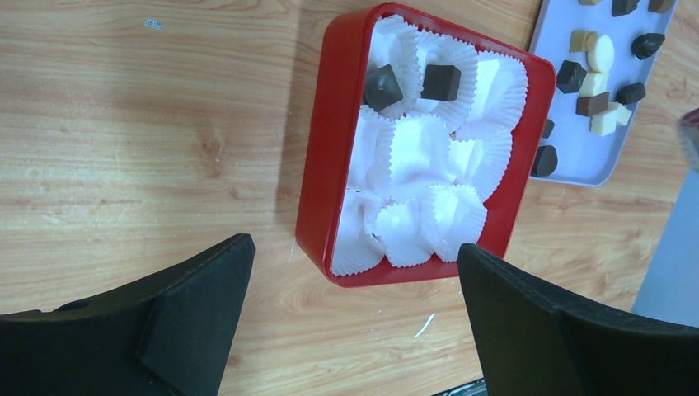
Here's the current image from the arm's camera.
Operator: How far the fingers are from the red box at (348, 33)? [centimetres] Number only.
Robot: 13.6
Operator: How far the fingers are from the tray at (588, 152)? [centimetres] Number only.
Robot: 42.2
